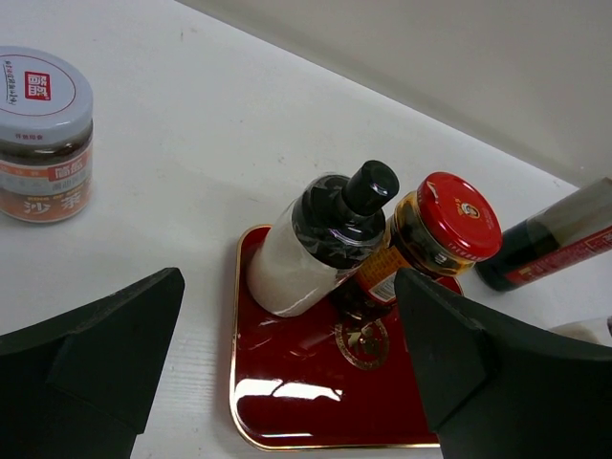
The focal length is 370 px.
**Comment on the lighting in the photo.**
The lighting is soft and somewhat dim, with bright reflections on the glossy surfaces.

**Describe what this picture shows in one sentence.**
A dark two-fingered gripper reaches over a shiny red tray holding a black-capped bottle and a red-lidded jar, with another jar off to the left and more containers at the right edge.

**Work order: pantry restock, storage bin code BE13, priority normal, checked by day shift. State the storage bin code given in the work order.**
BE13

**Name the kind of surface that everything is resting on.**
It is a plain, whitish flat surface, like a tabletop.

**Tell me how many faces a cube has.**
A cube has six faces.

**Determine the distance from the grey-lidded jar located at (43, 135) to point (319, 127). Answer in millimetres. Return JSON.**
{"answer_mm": 314}

